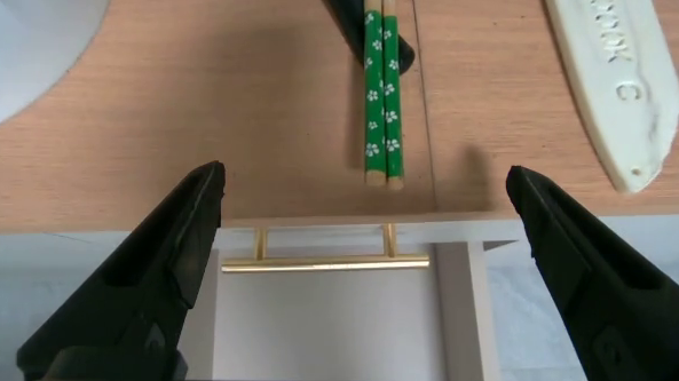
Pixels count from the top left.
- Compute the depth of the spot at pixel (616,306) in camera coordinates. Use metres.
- The depth is 0.074 m.
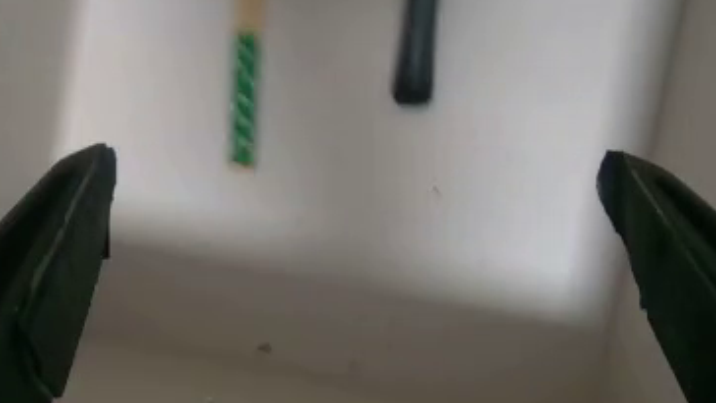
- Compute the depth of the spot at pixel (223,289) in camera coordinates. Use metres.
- The depth is 0.357 m.
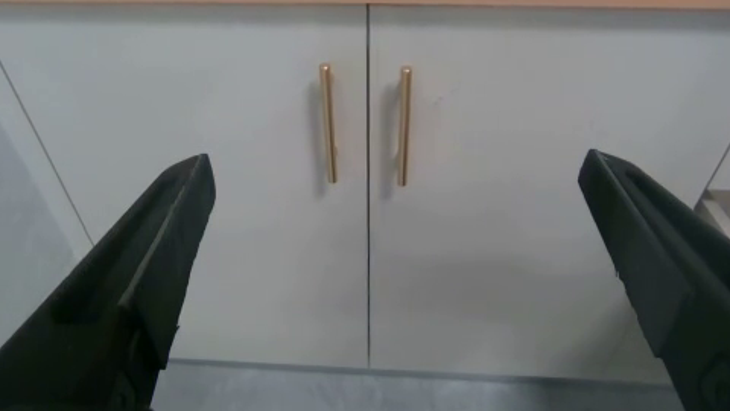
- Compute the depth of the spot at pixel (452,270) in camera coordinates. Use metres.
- The depth is 0.729 m.
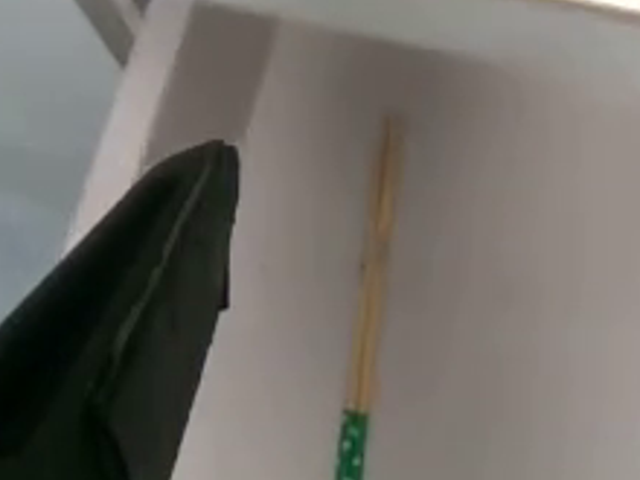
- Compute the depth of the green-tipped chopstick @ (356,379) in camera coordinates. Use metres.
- The depth is 0.513 m.
